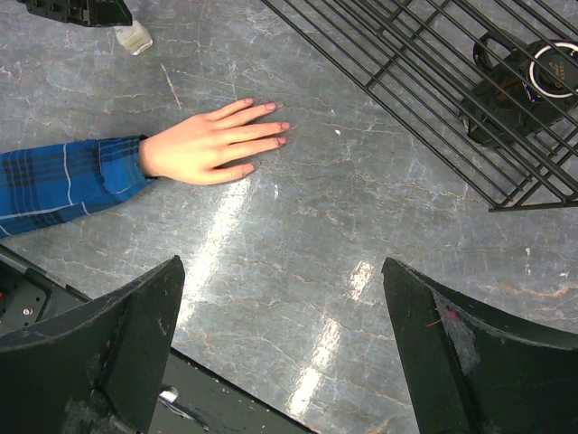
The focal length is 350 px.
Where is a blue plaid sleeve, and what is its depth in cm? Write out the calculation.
Position in the image: (55, 184)
Endpoints: (62, 143), (77, 216)
Apparent size = sqrt((77 - 62)^2 + (216 - 143)^2) = 75 px
True size: about 9.5 cm
Distance from the camera = focal length * true size / apparent size = 350 * 9.5 / 75 = 44.3 cm
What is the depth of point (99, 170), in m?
0.431
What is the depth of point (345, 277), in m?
0.444
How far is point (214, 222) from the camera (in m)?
0.466
